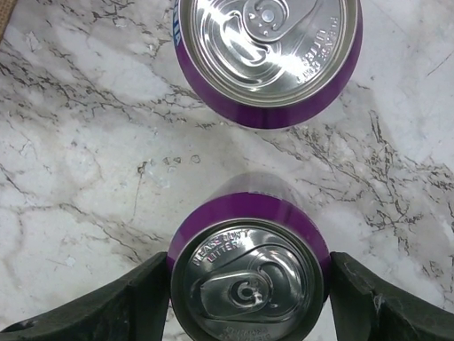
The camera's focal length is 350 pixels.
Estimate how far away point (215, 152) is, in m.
0.225
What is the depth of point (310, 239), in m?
0.124
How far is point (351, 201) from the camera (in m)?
0.231
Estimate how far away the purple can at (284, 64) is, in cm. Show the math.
Actual span ~ 5.7 cm
Edges: (180, 64), (356, 64)
Span in pixels = 356 - 180 = 176 px
Distance = focal length * actual span / span in pixels = 350 * 5.7 / 176 = 11.3 cm
